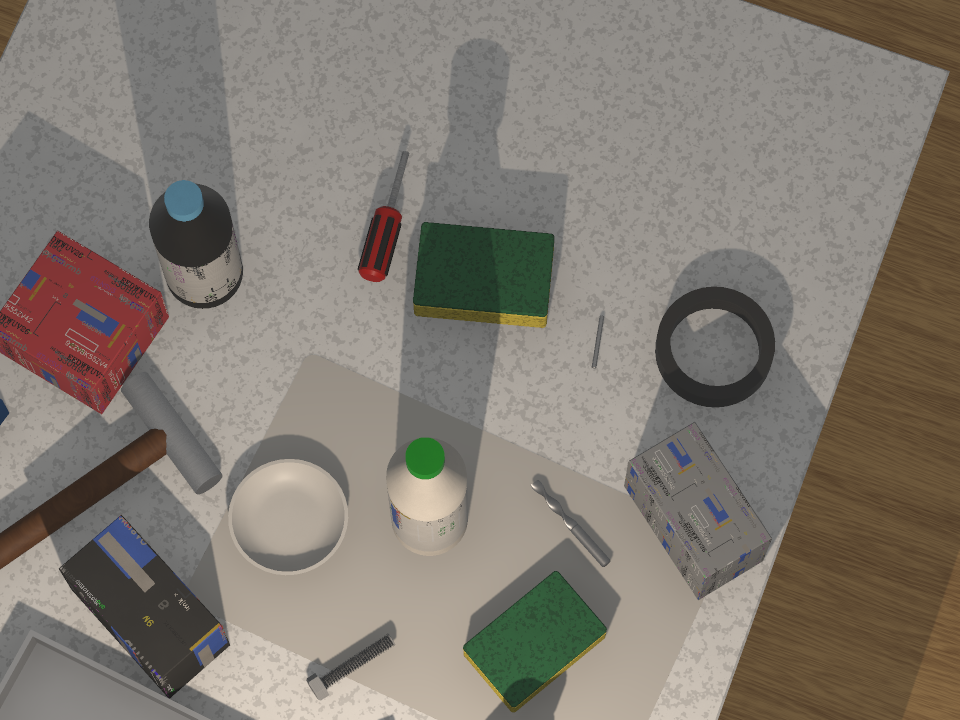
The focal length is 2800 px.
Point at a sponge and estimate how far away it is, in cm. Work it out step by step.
Pixel: (534, 641)
Endpoints: (486, 681), (583, 601)
Apparent size = √((583 - 486)² + (681 - 601)²) = 126 px
True size ≈ 10.2 cm
Depth = focal length × true size / apparent size = 2800 × 10.2 / 126 = 226.7 cm
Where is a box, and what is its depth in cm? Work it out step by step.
Pixel: (80, 322)
Endpoints: (19, 285), (140, 358)
Apparent size = √((140 - 19)² + (358 - 285)²) = 141 px
True size ≈ 11.7 cm
Depth = focal length × true size / apparent size = 2800 × 11.7 / 141 = 232.3 cm
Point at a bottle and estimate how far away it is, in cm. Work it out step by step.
Pixel: (196, 244)
Endpoints: (157, 253), (234, 234)
Apparent size = √((234 - 157)² + (253 - 234)²) = 79 px
True size ≈ 6.4 cm
Depth = focal length × true size / apparent size = 2800 × 6.4 / 79 = 226.8 cm
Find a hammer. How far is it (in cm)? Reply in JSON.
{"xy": [119, 469], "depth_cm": 230.1}
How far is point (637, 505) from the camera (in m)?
2.31
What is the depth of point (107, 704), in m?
2.26
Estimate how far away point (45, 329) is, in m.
2.29
